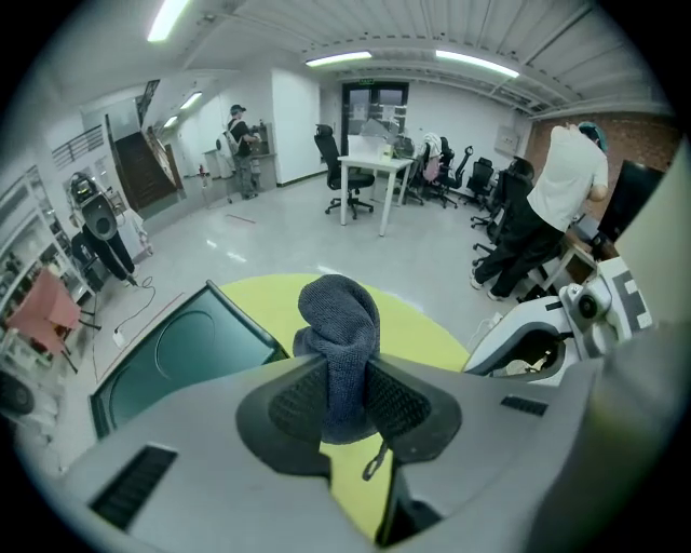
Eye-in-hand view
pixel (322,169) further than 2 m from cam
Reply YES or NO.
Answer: YES
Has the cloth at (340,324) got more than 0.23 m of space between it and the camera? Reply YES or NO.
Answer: NO
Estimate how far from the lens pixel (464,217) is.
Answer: 2.65 m
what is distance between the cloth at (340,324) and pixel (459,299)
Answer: 1.51 m
